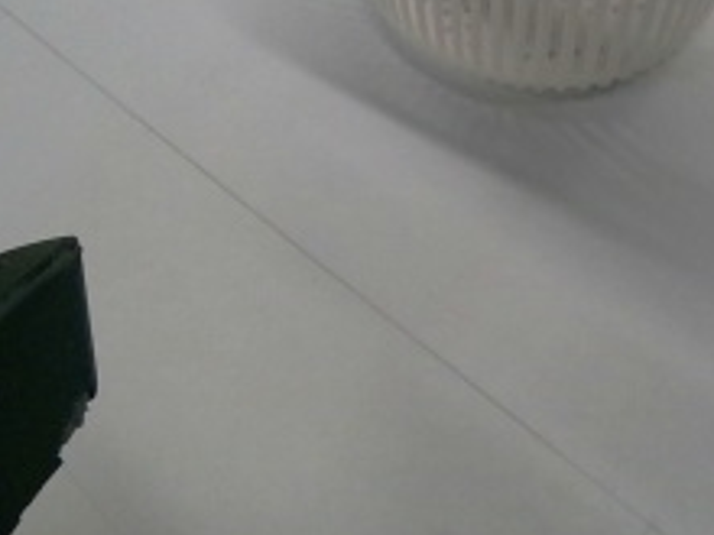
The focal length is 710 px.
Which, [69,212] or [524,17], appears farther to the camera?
[69,212]

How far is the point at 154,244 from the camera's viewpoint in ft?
0.76

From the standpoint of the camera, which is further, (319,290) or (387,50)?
(387,50)

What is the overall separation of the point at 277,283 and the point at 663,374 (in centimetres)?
11.2

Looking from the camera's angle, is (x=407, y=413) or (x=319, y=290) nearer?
(x=407, y=413)

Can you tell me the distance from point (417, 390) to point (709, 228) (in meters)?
0.10

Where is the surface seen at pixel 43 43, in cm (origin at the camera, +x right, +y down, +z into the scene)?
(-12.8, -9.1, 28.4)

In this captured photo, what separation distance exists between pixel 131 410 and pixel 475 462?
0.10 m

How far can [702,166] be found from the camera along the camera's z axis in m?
0.21

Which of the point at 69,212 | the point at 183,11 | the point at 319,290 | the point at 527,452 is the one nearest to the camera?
the point at 527,452

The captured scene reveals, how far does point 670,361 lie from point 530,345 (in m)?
0.04

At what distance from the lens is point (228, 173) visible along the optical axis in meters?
0.24

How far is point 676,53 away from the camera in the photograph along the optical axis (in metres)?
0.22

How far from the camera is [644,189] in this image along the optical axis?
20.7 centimetres

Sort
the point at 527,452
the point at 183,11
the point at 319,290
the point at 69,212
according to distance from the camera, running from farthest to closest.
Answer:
the point at 183,11 → the point at 69,212 → the point at 319,290 → the point at 527,452

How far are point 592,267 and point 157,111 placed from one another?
0.16 meters

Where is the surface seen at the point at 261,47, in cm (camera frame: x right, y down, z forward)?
(-3.6, -8.3, 26.1)

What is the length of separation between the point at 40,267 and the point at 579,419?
0.14m

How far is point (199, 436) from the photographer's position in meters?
0.20

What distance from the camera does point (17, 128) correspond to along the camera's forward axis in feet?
0.87

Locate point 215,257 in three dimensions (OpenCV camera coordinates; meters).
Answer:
(-0.045, -0.003, 0.226)

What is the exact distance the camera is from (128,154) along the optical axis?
251mm

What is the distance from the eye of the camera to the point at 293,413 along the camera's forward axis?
0.20 metres
